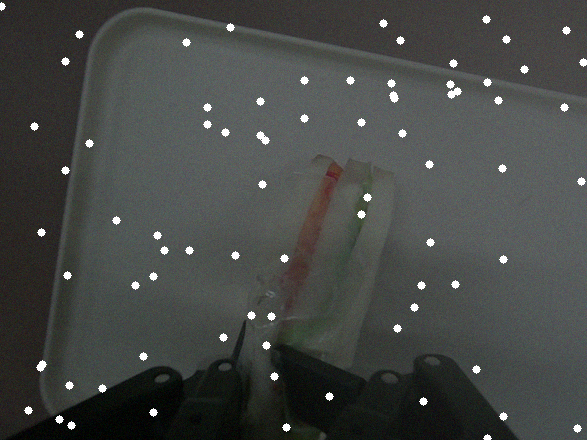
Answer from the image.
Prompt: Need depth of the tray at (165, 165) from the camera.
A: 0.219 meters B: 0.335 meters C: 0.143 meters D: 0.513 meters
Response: A

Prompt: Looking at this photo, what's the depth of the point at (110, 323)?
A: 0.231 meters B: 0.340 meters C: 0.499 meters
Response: A

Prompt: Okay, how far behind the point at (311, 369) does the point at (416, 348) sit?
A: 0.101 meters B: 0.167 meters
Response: A

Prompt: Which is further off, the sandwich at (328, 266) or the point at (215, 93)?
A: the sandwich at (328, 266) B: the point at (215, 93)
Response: B

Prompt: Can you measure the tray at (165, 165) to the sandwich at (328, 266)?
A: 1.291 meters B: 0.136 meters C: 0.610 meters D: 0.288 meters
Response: B

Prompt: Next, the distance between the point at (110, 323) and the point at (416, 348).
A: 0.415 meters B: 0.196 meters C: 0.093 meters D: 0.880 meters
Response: B

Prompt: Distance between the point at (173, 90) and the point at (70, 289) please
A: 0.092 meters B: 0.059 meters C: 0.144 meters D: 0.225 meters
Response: C

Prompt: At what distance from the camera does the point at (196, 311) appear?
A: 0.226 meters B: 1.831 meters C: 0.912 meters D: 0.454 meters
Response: A

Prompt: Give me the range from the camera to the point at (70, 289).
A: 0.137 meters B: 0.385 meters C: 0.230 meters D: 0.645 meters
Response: C

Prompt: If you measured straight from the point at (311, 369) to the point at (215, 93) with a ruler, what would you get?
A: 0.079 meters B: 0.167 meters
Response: B

